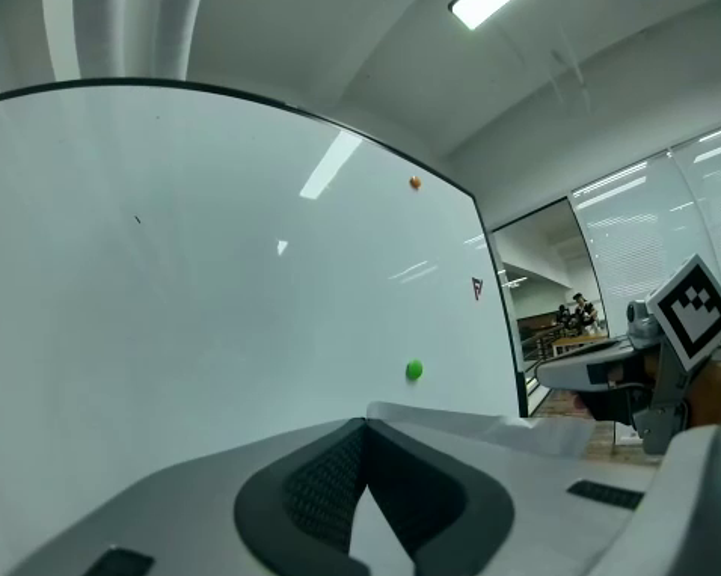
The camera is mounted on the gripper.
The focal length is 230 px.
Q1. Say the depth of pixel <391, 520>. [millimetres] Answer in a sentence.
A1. From the viewpoint of this photo, pixel <391, 520> is 69 mm away.

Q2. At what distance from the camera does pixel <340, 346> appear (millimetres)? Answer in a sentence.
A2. The photo places pixel <340, 346> at a depth of 276 mm.

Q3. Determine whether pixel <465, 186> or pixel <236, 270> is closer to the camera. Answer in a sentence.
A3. Of the two, pixel <465, 186> and pixel <236, 270>, the one nearest the camera is pixel <236, 270>.

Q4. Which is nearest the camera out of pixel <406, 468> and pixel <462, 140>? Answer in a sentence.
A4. Of the two, pixel <406, 468> and pixel <462, 140>, the one nearest the camera is pixel <406, 468>.

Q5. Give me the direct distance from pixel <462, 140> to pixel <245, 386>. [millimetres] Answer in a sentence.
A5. Going straight from pixel <462, 140> to pixel <245, 386> covers 3336 mm.

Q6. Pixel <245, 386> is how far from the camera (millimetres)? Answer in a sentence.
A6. From the look of it, pixel <245, 386> is 203 mm from the camera.

